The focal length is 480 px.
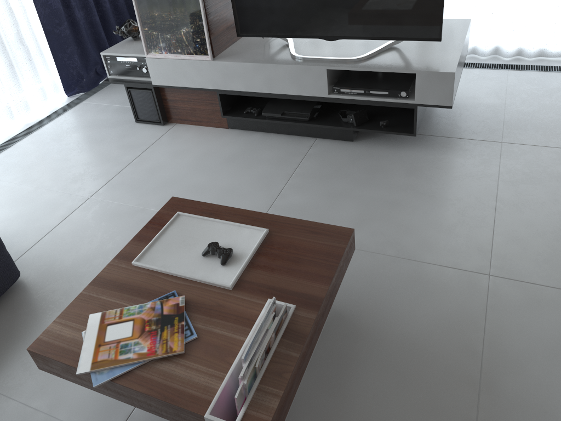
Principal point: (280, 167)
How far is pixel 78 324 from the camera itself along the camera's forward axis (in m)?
1.53

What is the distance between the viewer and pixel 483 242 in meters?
2.11

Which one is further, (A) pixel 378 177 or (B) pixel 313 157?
(B) pixel 313 157

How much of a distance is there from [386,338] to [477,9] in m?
2.83

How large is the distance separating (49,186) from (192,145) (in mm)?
885

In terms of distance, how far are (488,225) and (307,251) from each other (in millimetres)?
992

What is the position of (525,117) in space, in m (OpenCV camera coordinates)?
(1.50, -0.31, 2.97)

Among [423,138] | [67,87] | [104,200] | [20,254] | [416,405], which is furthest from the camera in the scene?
[67,87]

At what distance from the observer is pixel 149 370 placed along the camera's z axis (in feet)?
4.46

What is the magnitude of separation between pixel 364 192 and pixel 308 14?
1.07 metres

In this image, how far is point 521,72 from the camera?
3500 mm

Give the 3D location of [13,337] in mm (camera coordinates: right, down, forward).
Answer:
(-1081, 688, 1958)

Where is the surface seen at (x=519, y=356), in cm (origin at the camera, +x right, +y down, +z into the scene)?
(81, 64, 164)

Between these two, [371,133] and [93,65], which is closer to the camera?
[371,133]

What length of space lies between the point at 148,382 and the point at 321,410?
1.90ft

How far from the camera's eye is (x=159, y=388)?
1308 mm

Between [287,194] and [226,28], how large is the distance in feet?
4.00

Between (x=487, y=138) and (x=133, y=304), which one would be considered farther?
(x=487, y=138)

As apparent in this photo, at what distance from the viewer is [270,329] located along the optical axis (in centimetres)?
138

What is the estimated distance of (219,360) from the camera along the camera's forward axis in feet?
4.46

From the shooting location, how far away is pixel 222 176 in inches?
110

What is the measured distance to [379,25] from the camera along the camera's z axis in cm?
265

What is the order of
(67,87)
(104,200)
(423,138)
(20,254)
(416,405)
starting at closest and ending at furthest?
(416,405) < (20,254) < (104,200) < (423,138) < (67,87)
